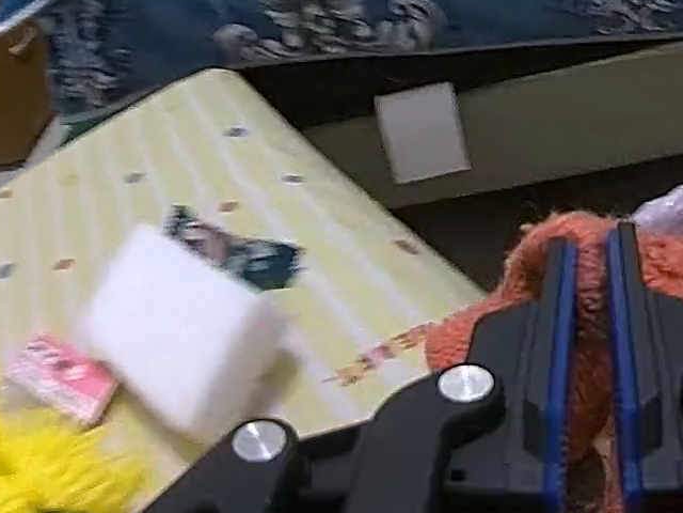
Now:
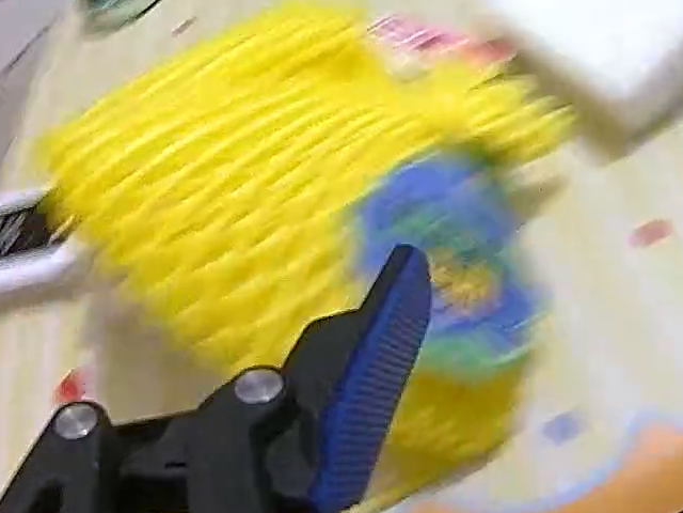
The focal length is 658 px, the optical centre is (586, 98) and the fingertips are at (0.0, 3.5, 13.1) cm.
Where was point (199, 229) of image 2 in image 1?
out of view
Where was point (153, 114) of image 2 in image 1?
out of view
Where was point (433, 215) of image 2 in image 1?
out of view
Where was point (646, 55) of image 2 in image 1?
[202, 368]
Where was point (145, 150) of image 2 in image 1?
out of view
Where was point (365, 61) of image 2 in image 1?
out of view
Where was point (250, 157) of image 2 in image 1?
out of view
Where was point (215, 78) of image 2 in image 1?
out of view
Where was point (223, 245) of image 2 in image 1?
out of view
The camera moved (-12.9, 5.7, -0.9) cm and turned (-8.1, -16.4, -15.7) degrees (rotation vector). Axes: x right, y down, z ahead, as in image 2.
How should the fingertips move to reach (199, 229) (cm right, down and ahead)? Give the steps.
Match in image 1: out of view, so can't triangulate
Depth ≈ 14.5 cm
Right of the camera ≈ -9.9 cm
Down from the camera ≈ 3.3 cm
Offset = (right, down, depth) − fingertips = (-9.9, 3.3, 14.5) − (0.0, 3.5, 13.1) = (-9.9, -0.2, 1.4) cm
Is that point where the fingertips would close? no
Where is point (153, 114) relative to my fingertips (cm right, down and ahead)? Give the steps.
Match in image 1: out of view, so can't triangulate
Depth ≈ 16.1 cm
Right of the camera ≈ -12.6 cm
Down from the camera ≈ 0.5 cm
Offset = (right, down, depth) − fingertips = (-12.6, 0.5, 16.1) − (0.0, 3.5, 13.1) = (-12.6, -3.0, 3.0) cm
Is that point where the fingertips would close? no
